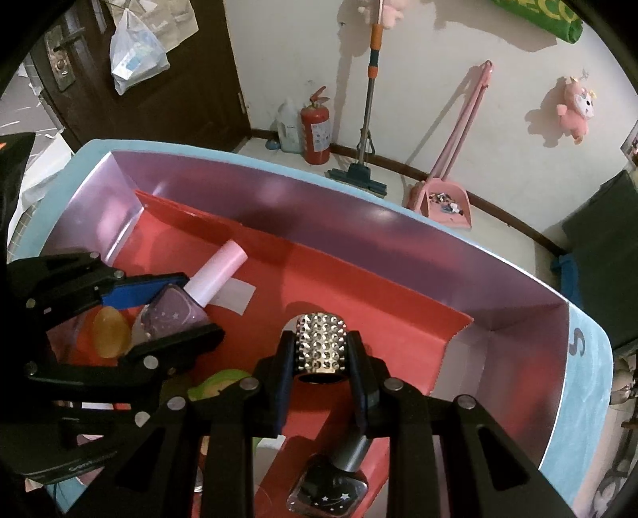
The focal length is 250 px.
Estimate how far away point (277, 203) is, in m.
0.111
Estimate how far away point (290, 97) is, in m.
0.937
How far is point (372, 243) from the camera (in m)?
0.107
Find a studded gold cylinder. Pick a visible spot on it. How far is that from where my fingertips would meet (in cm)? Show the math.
Where the fingertips would meet: at (321, 343), depth ≈ 12.9 cm
Studded gold cylinder: at (319, 331), depth ≈ 11.2 cm
Forward = object depth − fingertip depth = 11.2 − 12.9 = -1.7 cm
Right of the fingertips ≈ -0.1 cm
Down from the fingertips ≈ -1.1 cm
Distance = √(forward² + right² + down²) = √((-1.7)² + (-0.1)² + (-1.1)²) = 2.0 cm
